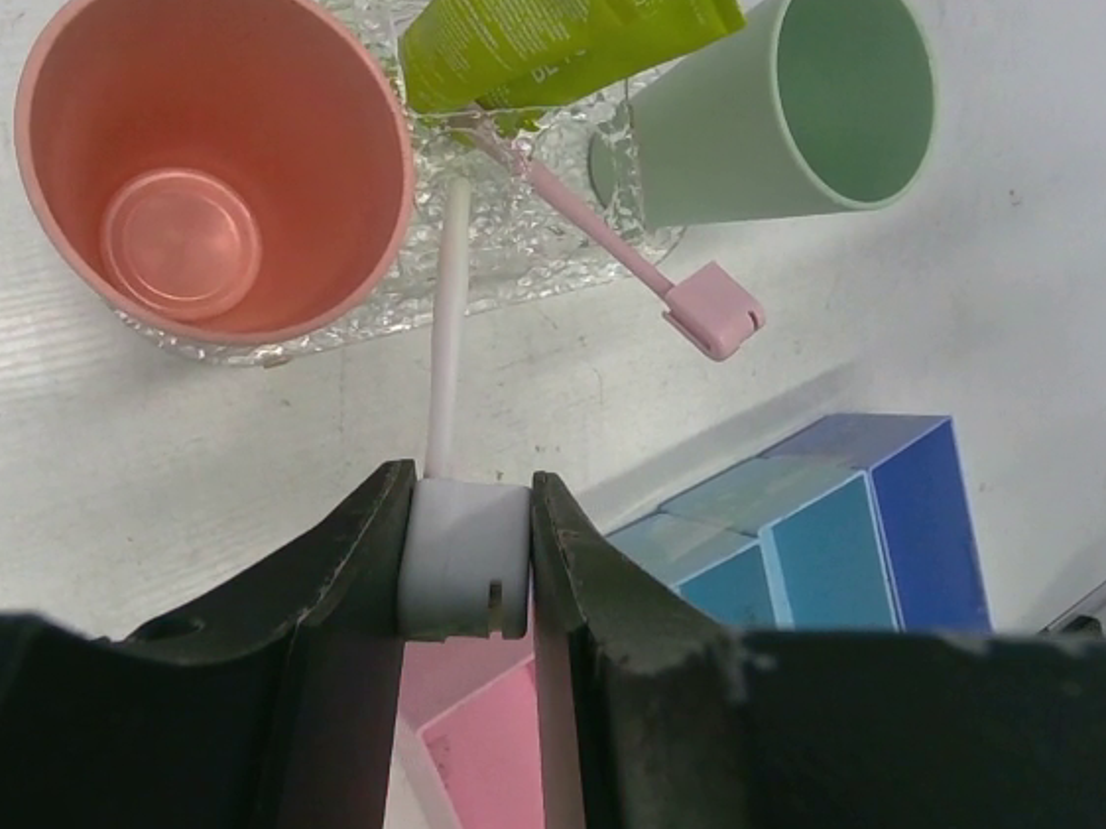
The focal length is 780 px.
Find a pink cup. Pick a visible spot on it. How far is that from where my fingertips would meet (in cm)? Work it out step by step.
Where the fingertips would meet: pixel (469, 486), depth ≈ 14.9 cm
Pink cup: pixel (213, 136), depth ≈ 26.2 cm
Forward = object depth - fingertip depth = 26.2 - 14.9 = 11.3 cm
Right of the fingertips ≈ -9.1 cm
Down from the fingertips ≈ -10.5 cm
Straight-line distance = sqrt(forward^2 + right^2 + down^2) = sqrt(11.3^2 + (-9.1)^2 + (-10.5)^2) = 17.9 cm
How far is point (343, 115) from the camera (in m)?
0.210
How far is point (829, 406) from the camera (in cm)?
46.2
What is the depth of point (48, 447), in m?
0.276
